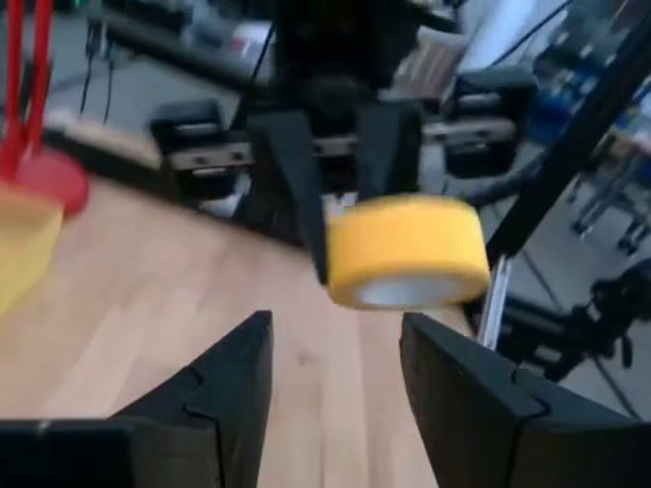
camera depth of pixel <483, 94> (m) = 0.217
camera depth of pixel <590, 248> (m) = 4.262
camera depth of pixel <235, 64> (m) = 0.882
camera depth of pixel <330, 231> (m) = 0.171
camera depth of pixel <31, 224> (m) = 0.436
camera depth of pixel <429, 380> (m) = 0.089
